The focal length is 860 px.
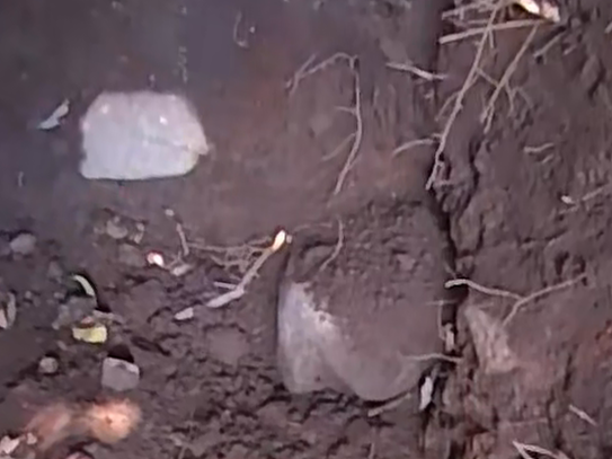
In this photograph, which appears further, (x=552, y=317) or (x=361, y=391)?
(x=361, y=391)

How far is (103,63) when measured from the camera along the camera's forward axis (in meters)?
1.270

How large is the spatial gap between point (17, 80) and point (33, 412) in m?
0.492

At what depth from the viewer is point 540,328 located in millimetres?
986

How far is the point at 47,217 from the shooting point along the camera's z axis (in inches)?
55.11

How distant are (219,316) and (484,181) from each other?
481 mm

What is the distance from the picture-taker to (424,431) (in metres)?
1.131

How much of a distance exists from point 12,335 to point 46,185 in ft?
0.803

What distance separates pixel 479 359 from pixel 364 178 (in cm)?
35.5

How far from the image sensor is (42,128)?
131.1cm

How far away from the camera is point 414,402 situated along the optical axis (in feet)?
3.830

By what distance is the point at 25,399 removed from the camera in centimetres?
126.0

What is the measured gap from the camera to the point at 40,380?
1.283 m

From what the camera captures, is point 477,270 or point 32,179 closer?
point 477,270

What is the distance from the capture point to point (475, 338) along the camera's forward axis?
103.9cm

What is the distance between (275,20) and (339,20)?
0.092 meters

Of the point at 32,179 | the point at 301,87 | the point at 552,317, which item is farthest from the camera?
the point at 32,179

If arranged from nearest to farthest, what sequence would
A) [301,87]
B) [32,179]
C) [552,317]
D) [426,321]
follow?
1. [552,317]
2. [426,321]
3. [301,87]
4. [32,179]

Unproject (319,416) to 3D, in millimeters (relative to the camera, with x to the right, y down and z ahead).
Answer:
(18, 258, 1190)

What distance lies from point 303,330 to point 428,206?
0.800 feet

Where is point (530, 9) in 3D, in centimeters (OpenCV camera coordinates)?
(25.9, -25.4, 100.1)

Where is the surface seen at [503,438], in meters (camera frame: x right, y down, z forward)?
(0.224, 0.237, 0.993)

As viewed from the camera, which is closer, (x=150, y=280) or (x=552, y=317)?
(x=552, y=317)
